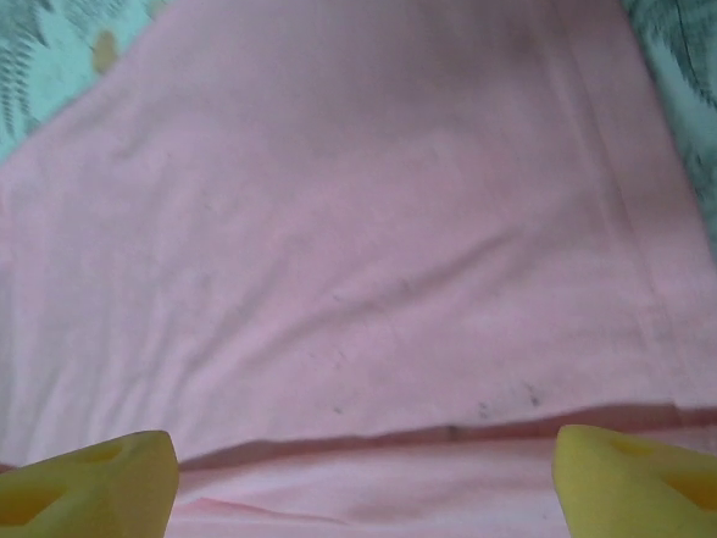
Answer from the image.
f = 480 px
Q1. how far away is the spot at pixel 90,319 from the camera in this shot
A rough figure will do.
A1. 285 mm

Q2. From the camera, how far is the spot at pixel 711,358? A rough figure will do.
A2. 139 mm

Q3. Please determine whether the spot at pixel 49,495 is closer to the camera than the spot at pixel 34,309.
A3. yes

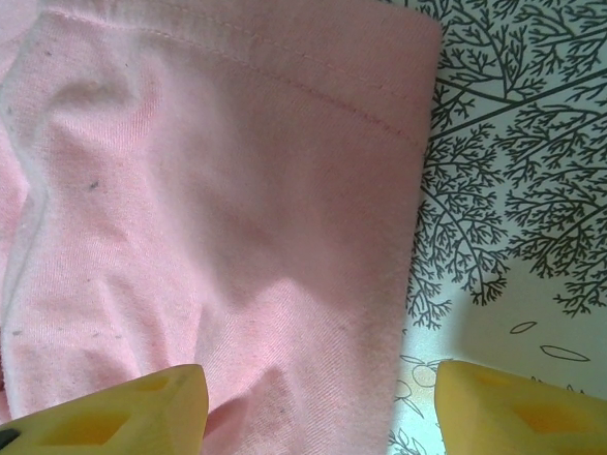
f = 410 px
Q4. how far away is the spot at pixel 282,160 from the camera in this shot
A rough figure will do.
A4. 95 mm

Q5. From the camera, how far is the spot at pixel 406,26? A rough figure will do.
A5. 84 mm

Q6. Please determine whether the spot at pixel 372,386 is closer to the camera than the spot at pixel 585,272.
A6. no

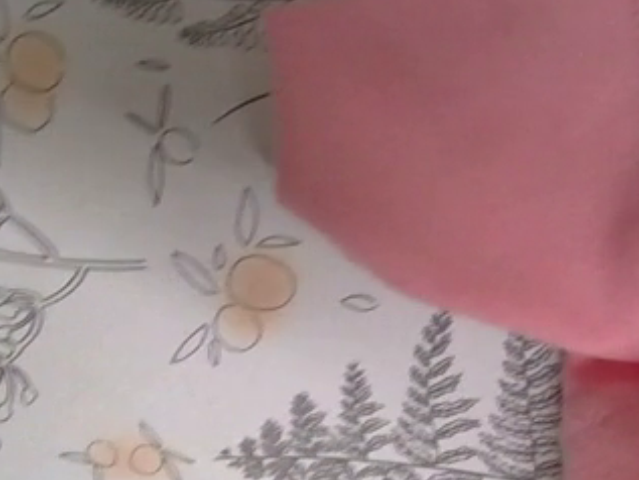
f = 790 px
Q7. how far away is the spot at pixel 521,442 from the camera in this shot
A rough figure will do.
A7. 163 mm

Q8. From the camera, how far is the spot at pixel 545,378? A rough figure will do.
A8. 161 mm

